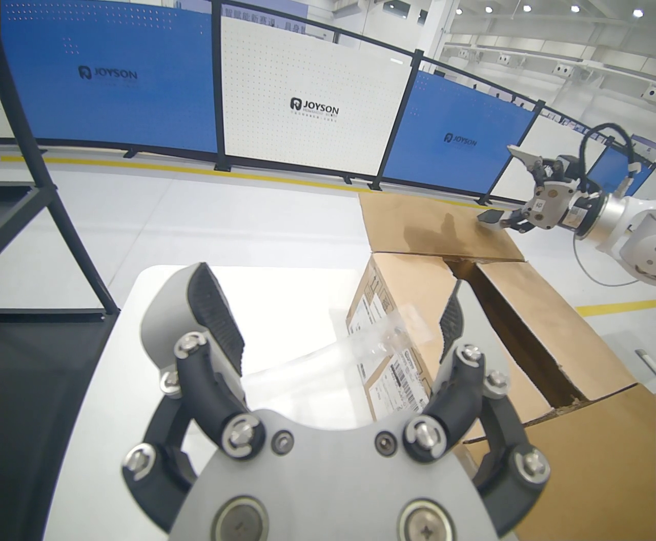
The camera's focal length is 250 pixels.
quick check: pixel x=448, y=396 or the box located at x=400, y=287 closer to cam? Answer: I'd say pixel x=448, y=396.
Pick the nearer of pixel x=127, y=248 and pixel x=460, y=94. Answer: Closer: pixel x=127, y=248
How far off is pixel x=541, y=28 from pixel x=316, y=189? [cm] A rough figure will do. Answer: About 542 cm.
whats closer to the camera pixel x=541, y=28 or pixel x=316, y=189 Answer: Pixel x=316, y=189 is closer to the camera.
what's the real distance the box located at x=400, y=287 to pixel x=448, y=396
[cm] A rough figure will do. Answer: Around 24 cm.
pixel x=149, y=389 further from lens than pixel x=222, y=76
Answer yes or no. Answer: No.
